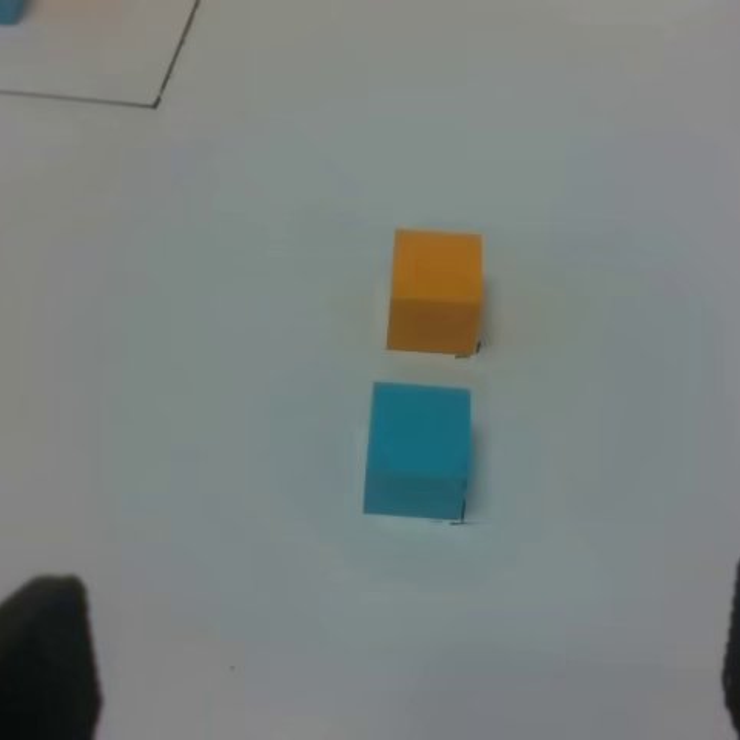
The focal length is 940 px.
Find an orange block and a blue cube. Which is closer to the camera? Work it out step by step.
Orange block: pixel (435, 304), depth ≈ 41.0 cm
Blue cube: pixel (418, 470), depth ≈ 36.3 cm
Depths: 36.3 < 41.0
Closer to the camera: blue cube
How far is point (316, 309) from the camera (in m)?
0.454
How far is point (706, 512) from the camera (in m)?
0.402
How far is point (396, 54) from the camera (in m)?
0.560
